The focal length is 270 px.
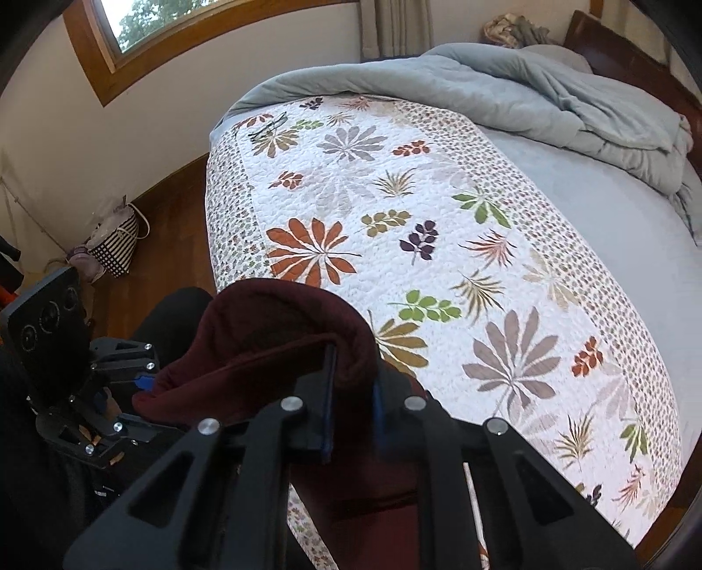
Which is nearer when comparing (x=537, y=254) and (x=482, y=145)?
(x=537, y=254)

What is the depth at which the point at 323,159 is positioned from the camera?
1.872 ft

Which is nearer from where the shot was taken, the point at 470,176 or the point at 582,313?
the point at 582,313

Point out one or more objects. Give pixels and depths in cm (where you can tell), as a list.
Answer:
- wooden floor (175, 237): 124.6 cm
- checked bag (116, 245)

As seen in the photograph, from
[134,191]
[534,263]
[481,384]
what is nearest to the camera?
[481,384]

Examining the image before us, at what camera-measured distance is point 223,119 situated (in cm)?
80.4

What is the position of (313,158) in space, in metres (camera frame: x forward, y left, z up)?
(0.574, 0.093, 0.305)

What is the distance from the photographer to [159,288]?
43.71 inches

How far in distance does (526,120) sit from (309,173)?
2.082ft

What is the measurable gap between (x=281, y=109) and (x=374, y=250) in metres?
0.591

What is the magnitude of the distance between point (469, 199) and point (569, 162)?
0.452 m

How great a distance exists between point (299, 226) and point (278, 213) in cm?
5.7

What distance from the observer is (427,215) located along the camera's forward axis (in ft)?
1.614

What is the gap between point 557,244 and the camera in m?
0.446

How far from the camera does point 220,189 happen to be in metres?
0.564

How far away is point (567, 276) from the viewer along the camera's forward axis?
0.407 meters

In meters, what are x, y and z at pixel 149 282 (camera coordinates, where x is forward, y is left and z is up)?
(1.132, 1.075, 0.032)

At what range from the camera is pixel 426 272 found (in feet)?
1.460
